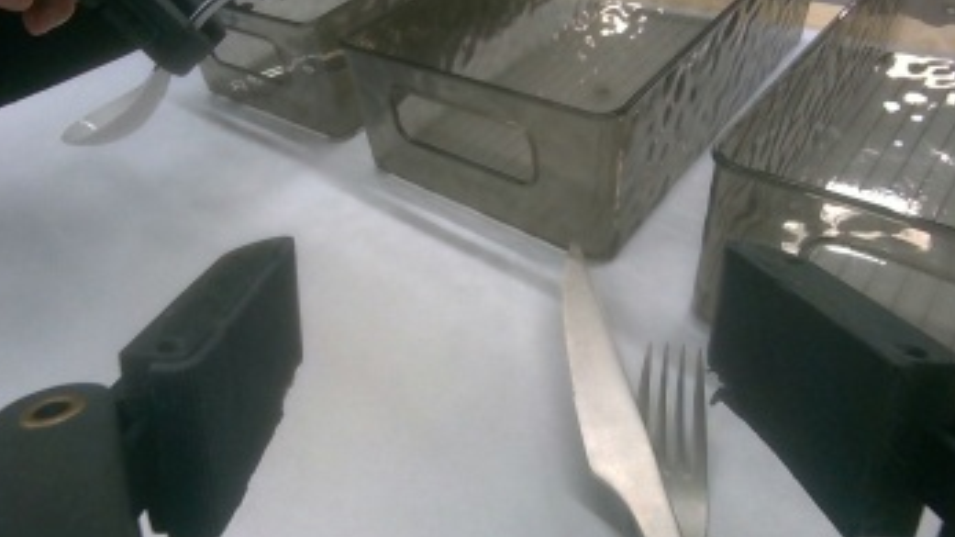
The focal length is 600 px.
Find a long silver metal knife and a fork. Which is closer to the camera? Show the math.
Long silver metal knife: pixel (620, 453), depth ~ 18.6 cm
Fork: pixel (672, 400), depth ~ 21.2 cm
Compare the depths: 18.6 < 21.2
Closer to the camera: long silver metal knife
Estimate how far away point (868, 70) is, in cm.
33.3
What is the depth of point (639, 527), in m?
0.171
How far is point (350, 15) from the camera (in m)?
0.338
